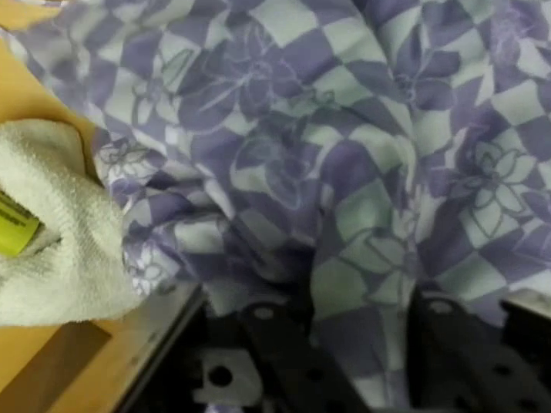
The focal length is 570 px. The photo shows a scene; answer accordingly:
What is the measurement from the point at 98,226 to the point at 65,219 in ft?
0.091

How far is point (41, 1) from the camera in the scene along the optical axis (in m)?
0.397

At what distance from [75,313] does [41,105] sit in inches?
6.40

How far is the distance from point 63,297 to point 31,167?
0.098 m

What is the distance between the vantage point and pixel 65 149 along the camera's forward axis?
427 mm

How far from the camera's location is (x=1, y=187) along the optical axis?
42.1 centimetres

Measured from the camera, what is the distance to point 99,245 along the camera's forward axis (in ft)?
1.367

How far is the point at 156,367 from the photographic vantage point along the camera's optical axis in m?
0.103

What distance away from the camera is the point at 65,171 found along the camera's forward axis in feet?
1.316

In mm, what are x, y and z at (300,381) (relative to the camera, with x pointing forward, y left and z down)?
(96, -4, 30)

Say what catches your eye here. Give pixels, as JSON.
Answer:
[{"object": "cloth", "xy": [362, 280]}]

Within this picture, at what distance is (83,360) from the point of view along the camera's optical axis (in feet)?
1.561

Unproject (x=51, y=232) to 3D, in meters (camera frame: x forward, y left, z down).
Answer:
(0.442, 0.177, 0.020)

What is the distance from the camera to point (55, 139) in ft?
1.375
